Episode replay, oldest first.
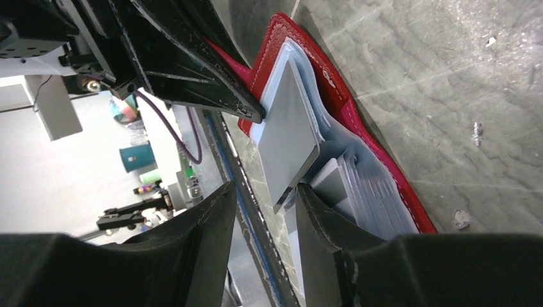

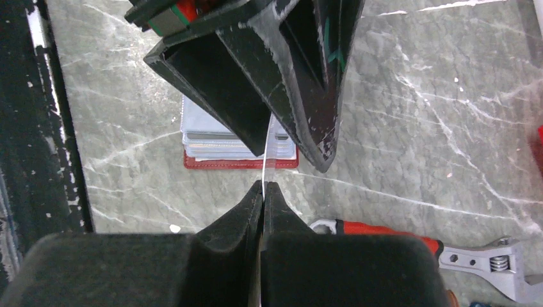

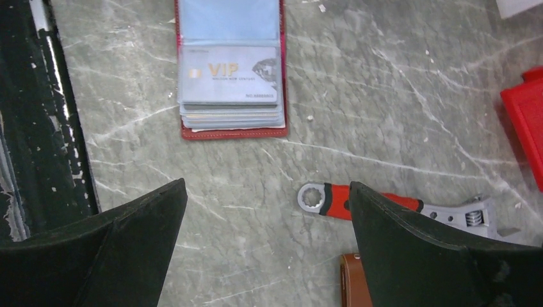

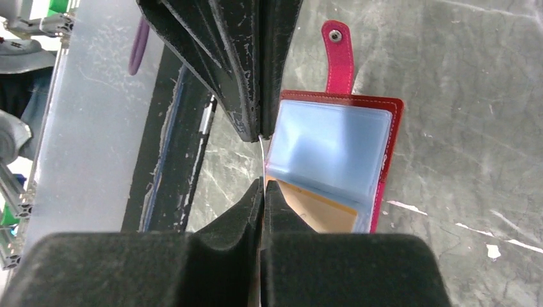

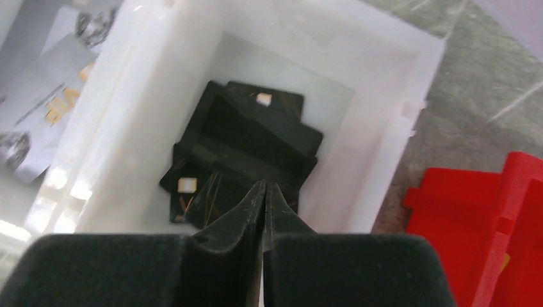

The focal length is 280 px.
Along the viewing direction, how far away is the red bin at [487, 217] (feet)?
0.4

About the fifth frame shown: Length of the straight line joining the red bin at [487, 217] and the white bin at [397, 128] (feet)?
0.2

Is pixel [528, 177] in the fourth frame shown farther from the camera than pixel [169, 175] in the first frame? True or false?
false

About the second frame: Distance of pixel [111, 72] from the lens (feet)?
0.8

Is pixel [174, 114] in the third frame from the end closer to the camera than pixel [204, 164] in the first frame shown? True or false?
true

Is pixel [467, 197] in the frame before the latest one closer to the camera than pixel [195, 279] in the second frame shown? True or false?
false

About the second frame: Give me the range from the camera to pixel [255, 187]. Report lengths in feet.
0.4

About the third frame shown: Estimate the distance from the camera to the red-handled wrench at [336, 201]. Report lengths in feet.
0.9

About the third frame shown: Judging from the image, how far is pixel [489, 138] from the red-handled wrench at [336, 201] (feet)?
0.6

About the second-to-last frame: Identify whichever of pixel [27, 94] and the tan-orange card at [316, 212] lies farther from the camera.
pixel [27, 94]

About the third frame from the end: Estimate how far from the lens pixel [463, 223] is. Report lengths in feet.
1.0

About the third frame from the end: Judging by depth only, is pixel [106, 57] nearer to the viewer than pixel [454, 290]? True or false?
false

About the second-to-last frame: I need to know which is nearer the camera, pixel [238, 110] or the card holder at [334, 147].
pixel [238, 110]

